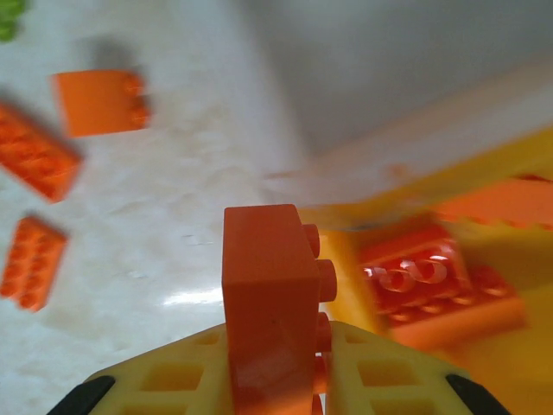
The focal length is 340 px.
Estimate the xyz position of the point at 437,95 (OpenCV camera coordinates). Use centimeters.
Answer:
(8.2, -5.9, 17.1)

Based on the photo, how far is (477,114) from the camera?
17.1 centimetres

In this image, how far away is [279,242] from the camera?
0.079 metres

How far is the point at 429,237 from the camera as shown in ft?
0.574

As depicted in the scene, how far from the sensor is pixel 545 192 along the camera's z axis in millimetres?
147

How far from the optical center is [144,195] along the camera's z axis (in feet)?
0.697

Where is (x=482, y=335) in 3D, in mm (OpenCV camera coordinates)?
(105, 64, 172)

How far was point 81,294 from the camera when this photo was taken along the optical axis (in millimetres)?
242

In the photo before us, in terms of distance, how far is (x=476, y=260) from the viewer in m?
0.192

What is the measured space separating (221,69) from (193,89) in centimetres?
1.9

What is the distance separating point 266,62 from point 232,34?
23mm

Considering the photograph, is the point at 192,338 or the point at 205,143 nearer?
the point at 192,338

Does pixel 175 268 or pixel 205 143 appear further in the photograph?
pixel 175 268

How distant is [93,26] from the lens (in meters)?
0.187

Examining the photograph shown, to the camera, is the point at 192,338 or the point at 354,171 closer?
the point at 192,338

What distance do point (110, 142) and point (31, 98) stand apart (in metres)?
0.055

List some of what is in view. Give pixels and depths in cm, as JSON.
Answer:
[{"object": "bench", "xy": [173, 216], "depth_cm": 21.4}]

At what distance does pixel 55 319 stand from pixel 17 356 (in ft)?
0.186
